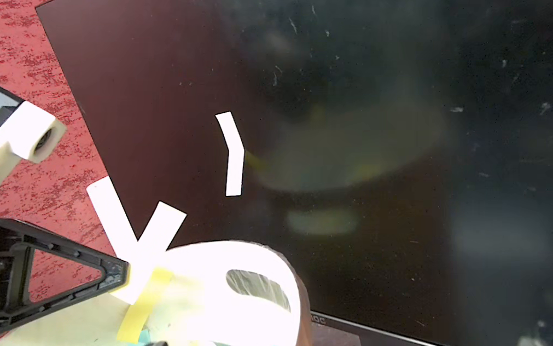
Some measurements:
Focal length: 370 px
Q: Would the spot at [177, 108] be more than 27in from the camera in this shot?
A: No.
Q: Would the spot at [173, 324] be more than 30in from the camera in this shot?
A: No.
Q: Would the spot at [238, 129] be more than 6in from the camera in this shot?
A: Yes.
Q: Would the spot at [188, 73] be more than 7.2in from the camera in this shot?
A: Yes.
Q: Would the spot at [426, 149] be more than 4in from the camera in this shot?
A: Yes.
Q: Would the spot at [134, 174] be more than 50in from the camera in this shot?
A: No.
